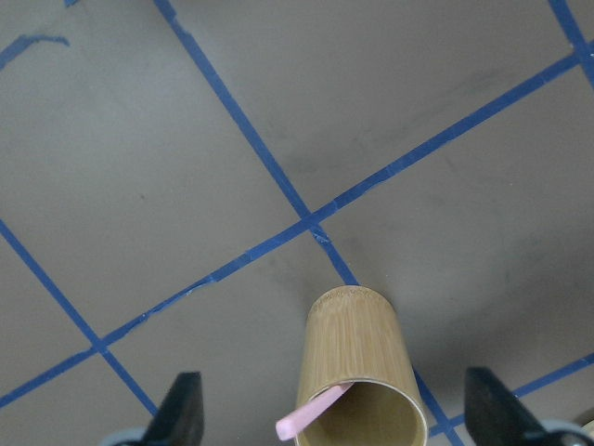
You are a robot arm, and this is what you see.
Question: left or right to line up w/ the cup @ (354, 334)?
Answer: right

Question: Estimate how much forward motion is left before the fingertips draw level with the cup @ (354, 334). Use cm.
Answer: 14

